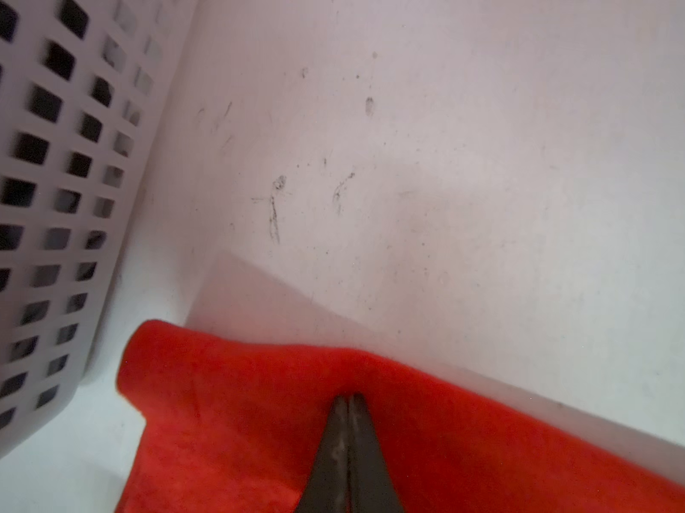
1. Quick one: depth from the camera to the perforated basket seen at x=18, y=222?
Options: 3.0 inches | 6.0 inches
3.0 inches
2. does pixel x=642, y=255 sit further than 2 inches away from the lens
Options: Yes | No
Yes
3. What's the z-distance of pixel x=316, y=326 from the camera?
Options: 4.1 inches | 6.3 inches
4.1 inches
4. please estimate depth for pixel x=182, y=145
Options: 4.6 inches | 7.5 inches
4.6 inches
